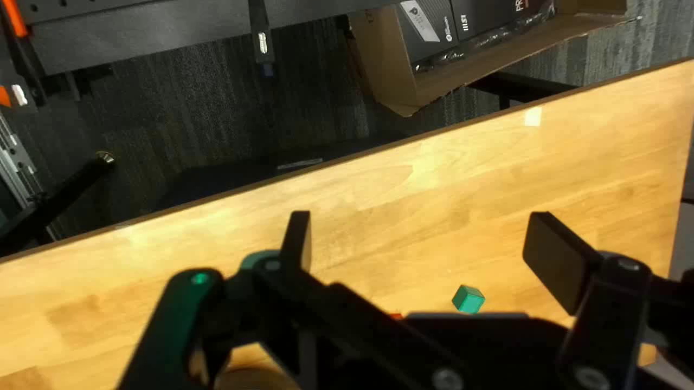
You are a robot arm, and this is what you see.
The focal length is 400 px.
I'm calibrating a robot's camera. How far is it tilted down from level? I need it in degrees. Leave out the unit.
64
